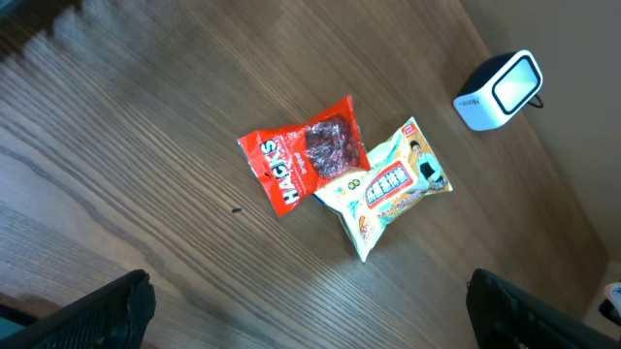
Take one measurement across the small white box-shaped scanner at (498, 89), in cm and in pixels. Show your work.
Real size ≈ 10.1 cm
Opposite edges: (478, 68), (518, 109)
Apparent size = √((518 − 478)² + (109 − 68)²) = 57 px
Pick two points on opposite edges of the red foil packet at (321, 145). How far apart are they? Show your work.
Real size ≈ 15.6 cm
Opposite edges: (258, 178), (358, 127)
Apparent size = √((358 − 258)² + (178 − 127)²) = 112 px
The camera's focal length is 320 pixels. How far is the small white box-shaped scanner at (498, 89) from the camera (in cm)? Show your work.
Distance = focal length × real size / apparent size = 320 × 10.1 / 57 = 56.7 cm
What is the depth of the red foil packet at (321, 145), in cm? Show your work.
Distance = focal length × real size / apparent size = 320 × 15.6 / 112 = 44.6 cm
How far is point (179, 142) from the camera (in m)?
0.374
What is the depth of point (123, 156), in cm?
34.9
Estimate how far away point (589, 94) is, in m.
0.568
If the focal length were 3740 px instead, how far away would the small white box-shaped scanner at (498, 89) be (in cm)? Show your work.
Distance = focal length × real size / apparent size = 3740 × 10.1 / 57 = 662.7 cm
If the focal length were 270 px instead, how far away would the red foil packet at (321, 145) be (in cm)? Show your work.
Distance = focal length × real size / apparent size = 270 × 15.6 / 112 = 37.6 cm
